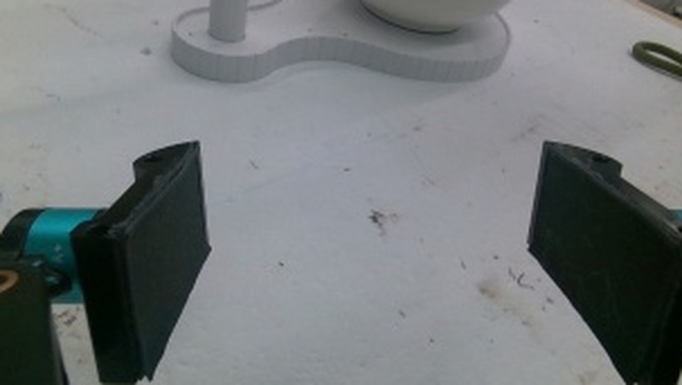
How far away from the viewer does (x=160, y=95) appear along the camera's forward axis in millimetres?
233

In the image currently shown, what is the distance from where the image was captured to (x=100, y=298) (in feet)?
0.233

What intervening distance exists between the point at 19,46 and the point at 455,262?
23.5 centimetres

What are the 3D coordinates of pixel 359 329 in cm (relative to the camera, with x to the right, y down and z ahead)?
(0.6, 4.6, 16.8)

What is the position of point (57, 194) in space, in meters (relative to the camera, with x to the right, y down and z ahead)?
(-0.105, 0.001, 0.178)

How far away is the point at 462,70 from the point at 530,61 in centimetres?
8.4

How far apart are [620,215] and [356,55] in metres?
0.232

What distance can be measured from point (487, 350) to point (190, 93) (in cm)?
17.7

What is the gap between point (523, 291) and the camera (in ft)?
0.646

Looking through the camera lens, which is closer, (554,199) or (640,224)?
(640,224)

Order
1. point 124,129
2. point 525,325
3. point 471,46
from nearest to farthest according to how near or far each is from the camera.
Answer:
1. point 525,325
2. point 124,129
3. point 471,46

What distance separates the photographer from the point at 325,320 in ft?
0.548

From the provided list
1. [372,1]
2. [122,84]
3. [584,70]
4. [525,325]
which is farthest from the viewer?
[584,70]

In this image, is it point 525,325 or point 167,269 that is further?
point 525,325

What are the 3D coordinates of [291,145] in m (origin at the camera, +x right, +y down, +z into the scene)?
(-0.023, -0.022, 0.229)

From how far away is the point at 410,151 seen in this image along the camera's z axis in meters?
0.246

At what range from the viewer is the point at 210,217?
0.187m

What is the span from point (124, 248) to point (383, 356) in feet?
0.371

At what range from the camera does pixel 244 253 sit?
0.179m

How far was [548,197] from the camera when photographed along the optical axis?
10.6 centimetres

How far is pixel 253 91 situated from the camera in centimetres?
25.4

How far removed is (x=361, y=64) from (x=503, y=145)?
0.096m

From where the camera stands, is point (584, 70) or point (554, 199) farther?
point (584, 70)
